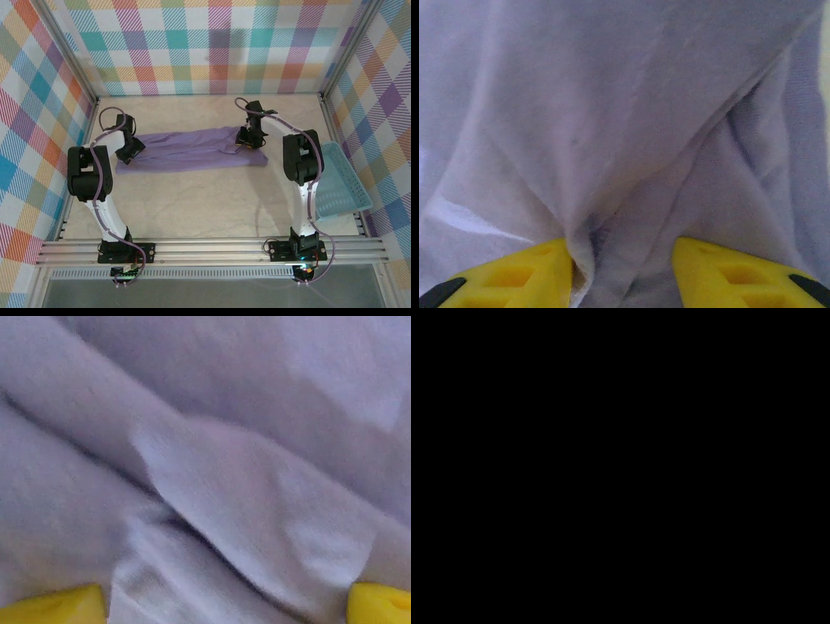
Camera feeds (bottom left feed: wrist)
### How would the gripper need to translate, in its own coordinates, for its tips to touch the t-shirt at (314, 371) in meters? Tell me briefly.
0.020 m right, 0.046 m up and 0.025 m forward to reach the t-shirt at (314, 371).

